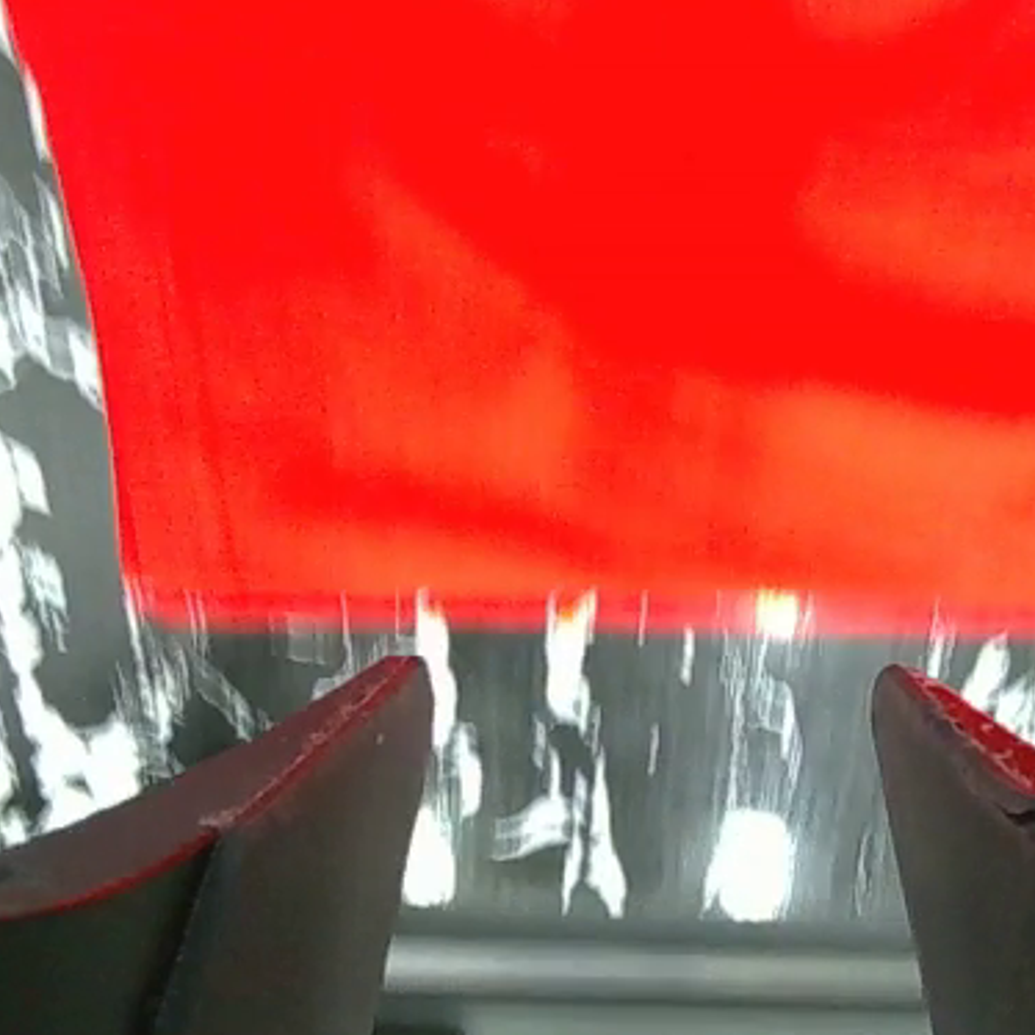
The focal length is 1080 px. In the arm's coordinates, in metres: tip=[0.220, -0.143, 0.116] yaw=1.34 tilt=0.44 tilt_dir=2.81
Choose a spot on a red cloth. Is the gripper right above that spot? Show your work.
Red cloth: at (983, 242)
Going straight down, the gripper lands at: (636, 451)
Error right in the picture ≈ 0.072 m
Error up in the picture ≈ 0.047 m
Picture right, in the arm's axes = (cos(yaw), sin(yaw)) = (cos(1.34), sin(1.34)) = (0.229, 0.973)
Picture up, in the arm's axes = (-sin(yaw), cos(yaw)) = (-0.973, 0.229)
Move = error right × picture right + error up × picture up = 0.072 × (0.229, 0.973) + 0.047 × (-0.973, 0.229) = (-0.029, 0.081) m
Goal = tip + move = (0.220, -0.143) + (-0.029, 0.081) = (0.191, -0.062) m
Distance to move = √((-0.029)² + 0.081²) = 0.086 m
Lined up (within 0.02 m)? 0.086 ≥ 0.02, so no
